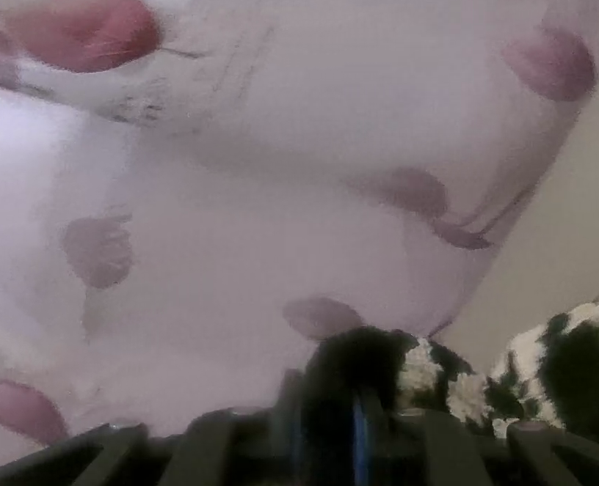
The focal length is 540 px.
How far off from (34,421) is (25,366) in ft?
0.20

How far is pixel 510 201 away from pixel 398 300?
137mm

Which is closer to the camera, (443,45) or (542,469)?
(542,469)

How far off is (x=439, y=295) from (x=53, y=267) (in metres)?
0.37

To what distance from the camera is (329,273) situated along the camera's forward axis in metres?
0.48

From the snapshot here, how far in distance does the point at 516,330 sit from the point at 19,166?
1.480 ft

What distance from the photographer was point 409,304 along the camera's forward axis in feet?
1.59

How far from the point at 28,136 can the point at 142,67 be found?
16.9cm

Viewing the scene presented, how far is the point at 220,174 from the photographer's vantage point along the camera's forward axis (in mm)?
451

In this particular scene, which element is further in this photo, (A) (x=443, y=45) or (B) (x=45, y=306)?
(B) (x=45, y=306)

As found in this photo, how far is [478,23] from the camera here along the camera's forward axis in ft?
1.19

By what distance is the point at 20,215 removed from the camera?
0.49 meters

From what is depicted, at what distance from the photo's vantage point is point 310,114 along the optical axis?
0.38 meters

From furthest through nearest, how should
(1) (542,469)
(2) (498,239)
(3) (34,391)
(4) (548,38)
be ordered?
(3) (34,391)
(2) (498,239)
(4) (548,38)
(1) (542,469)

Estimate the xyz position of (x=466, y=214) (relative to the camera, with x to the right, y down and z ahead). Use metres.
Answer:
(0.133, -0.023, 0.425)

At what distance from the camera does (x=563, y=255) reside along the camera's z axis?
33.3cm

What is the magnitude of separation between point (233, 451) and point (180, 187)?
1.310ft

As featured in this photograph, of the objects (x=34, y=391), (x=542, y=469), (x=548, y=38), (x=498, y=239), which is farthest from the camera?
(x=34, y=391)

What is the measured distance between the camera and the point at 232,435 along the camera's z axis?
0.08 metres

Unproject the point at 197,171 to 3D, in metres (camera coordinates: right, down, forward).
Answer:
(-0.086, -0.060, 0.453)

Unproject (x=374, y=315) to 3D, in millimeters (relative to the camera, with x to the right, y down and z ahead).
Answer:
(68, 66, 495)

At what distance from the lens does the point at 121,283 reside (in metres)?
0.51

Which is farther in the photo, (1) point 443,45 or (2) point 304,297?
(2) point 304,297
